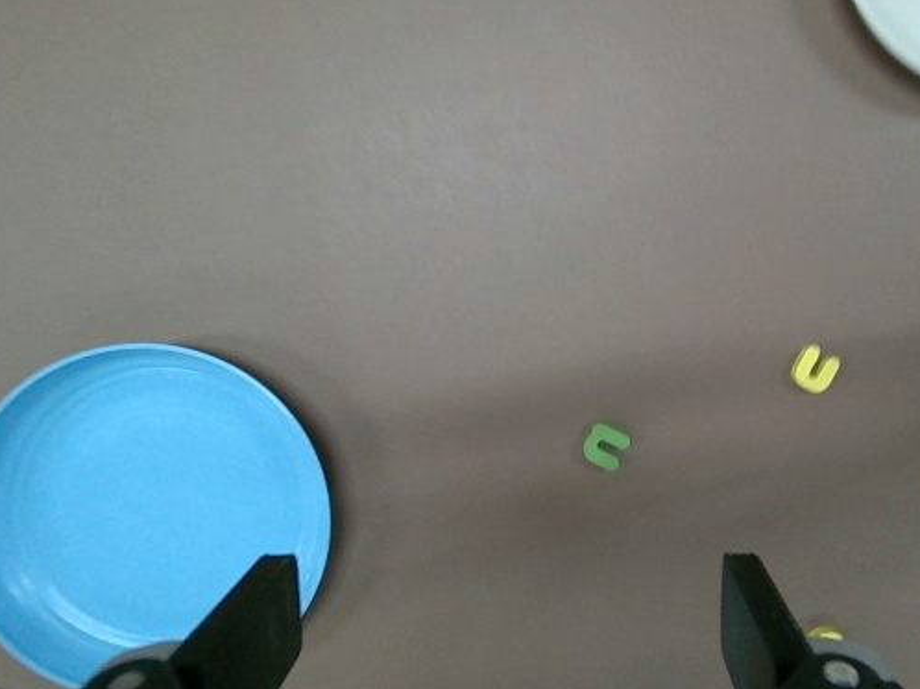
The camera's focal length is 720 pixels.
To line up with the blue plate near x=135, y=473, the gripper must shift left.
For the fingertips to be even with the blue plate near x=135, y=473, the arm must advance 23.5 cm.
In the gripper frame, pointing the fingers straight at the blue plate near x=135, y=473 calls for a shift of 23.0 cm left and 5.9 cm down.
